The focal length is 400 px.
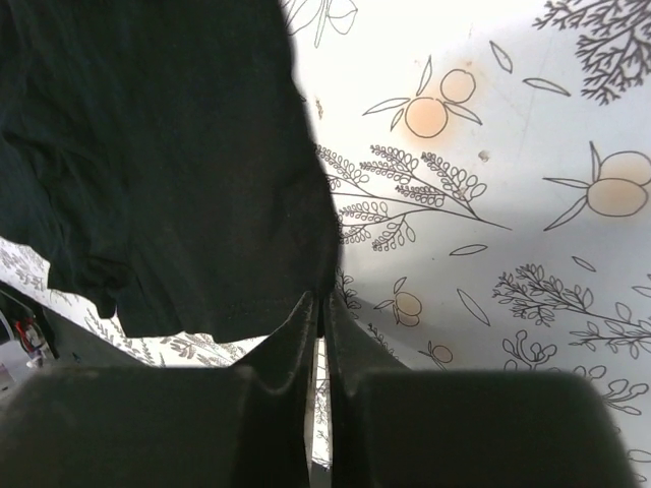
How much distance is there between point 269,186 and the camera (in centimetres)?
14.2

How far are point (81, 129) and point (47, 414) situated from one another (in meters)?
0.203

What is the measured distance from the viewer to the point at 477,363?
12.7 cm

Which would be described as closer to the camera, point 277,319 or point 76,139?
point 277,319

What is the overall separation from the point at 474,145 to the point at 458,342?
6.2 centimetres

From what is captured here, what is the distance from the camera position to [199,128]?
0.499ft

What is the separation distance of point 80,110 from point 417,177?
0.555ft

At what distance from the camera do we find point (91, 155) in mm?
198

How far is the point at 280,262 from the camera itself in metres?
0.154

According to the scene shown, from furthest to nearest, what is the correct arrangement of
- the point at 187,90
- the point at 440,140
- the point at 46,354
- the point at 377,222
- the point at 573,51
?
1. the point at 46,354
2. the point at 187,90
3. the point at 377,222
4. the point at 440,140
5. the point at 573,51

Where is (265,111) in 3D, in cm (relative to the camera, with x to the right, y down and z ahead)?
(-2.0, -4.5, 13.1)

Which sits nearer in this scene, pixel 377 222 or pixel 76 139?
pixel 377 222

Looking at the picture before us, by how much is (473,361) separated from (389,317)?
3.1cm

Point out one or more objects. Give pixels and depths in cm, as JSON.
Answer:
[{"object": "black underwear", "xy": [174, 153], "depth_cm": 16.7}]

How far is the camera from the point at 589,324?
102 millimetres

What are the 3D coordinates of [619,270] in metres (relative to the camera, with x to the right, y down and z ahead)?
(0.070, 0.005, 0.093)

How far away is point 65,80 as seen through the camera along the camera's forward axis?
0.614 feet

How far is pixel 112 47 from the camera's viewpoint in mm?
161
